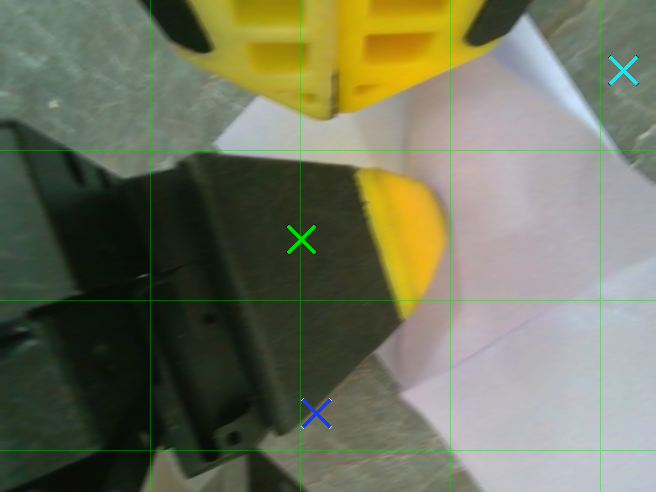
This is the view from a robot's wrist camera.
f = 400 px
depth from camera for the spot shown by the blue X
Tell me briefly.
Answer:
Looks like 7.0 inches.
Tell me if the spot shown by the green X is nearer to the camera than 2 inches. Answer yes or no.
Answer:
no
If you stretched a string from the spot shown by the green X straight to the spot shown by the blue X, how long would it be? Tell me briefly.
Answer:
approx 4.8 inches
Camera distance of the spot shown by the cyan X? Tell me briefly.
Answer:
Close to 3.6 inches.
